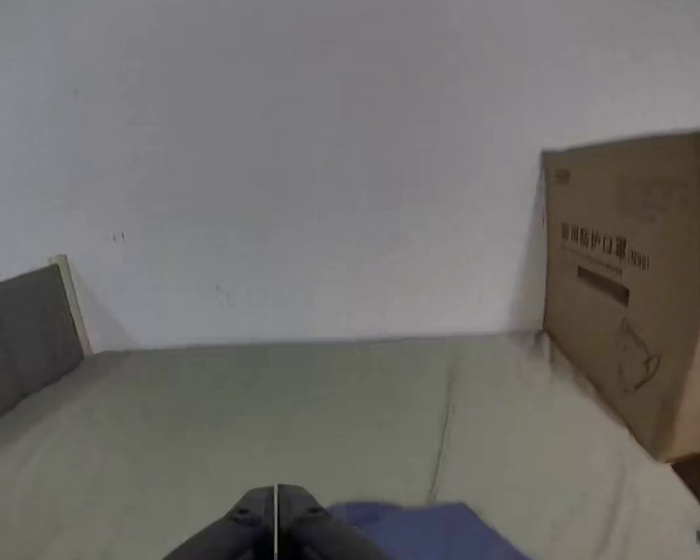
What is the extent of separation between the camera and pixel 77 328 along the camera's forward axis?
106.4 cm

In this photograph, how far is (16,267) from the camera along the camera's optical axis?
1.079m

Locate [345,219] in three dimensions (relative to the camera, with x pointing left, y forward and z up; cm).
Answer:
(0.8, 98.4, 15.9)

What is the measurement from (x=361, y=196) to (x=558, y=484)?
30.57 inches

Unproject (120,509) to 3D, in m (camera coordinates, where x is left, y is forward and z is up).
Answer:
(0.325, 0.398, -0.330)

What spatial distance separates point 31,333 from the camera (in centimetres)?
84.4

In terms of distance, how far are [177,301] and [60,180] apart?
62.4 cm

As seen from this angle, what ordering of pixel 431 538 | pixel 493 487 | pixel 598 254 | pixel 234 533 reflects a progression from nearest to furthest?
pixel 234 533, pixel 431 538, pixel 493 487, pixel 598 254

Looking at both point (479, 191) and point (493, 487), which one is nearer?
point (493, 487)

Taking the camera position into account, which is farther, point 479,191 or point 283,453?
point 479,191

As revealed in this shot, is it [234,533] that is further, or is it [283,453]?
[283,453]

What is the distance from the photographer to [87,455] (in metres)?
0.524

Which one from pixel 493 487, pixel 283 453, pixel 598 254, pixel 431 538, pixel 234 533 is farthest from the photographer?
pixel 598 254

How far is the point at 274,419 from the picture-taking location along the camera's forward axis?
64.9 centimetres

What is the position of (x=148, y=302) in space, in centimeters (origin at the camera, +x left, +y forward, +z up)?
(64.0, 107.3, -5.8)

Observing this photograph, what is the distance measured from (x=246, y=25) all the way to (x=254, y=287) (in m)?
0.761

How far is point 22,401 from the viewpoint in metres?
0.738

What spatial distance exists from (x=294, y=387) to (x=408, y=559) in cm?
48.7

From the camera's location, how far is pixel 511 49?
2.776 feet

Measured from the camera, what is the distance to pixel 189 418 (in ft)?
2.162

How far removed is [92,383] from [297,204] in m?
0.766

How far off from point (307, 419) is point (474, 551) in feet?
1.268

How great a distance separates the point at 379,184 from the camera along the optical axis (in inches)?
37.78
